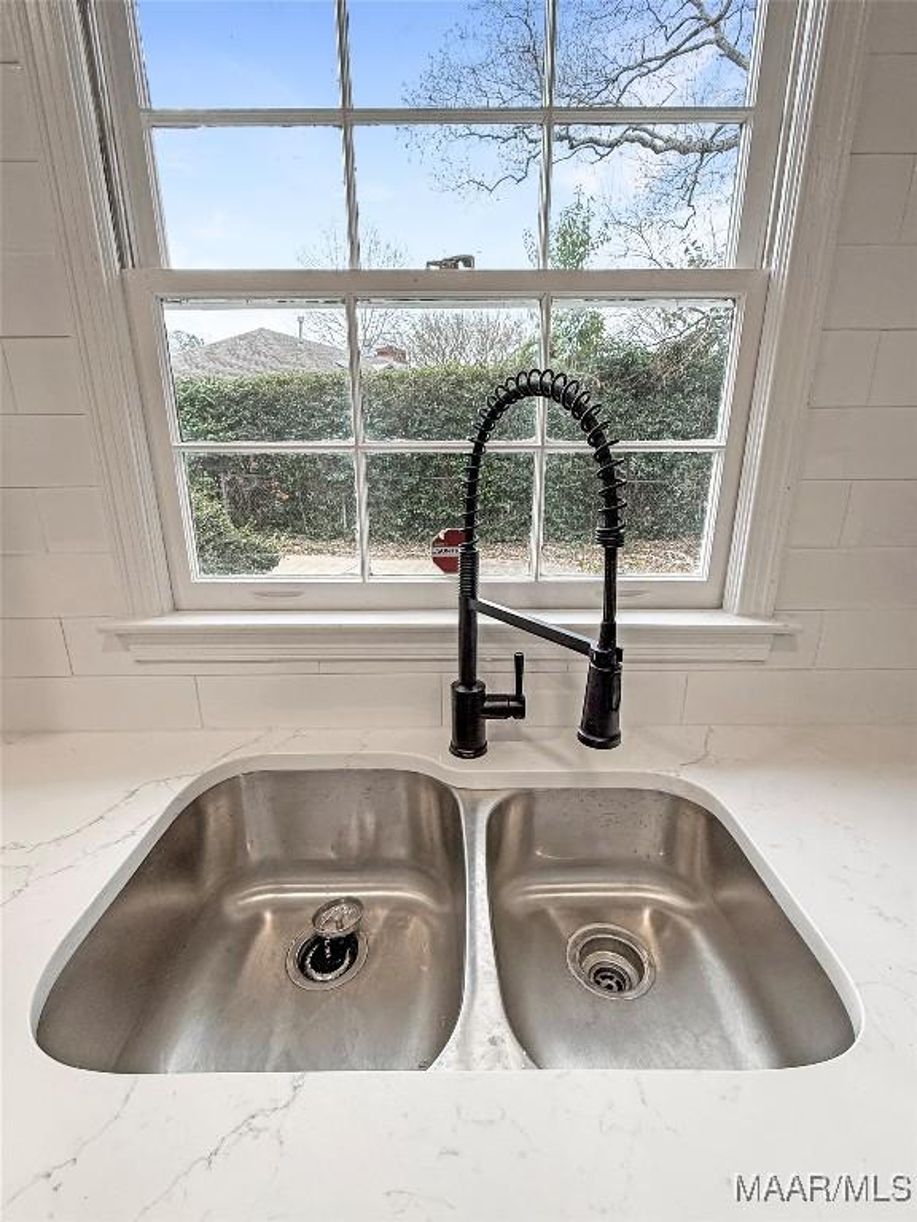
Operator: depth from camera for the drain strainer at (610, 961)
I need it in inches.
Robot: Along the camera's viewing axis, the drain strainer at (610, 961) is 31.6 in out.
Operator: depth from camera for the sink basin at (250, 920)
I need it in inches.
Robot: Along the camera's viewing axis, the sink basin at (250, 920) is 34.3 in out.
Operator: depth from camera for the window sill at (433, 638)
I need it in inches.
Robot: Along the camera's viewing axis, the window sill at (433, 638) is 37.1 in out.
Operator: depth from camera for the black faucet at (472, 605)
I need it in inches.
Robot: Along the camera's viewing axis, the black faucet at (472, 605) is 33.6 in out.
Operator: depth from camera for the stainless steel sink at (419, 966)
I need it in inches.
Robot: Along the camera's viewing axis, the stainless steel sink at (419, 966) is 31.8 in out.
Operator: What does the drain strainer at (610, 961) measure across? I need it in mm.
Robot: A gripper closing on the drain strainer at (610, 961) needs an opening of about 105 mm.
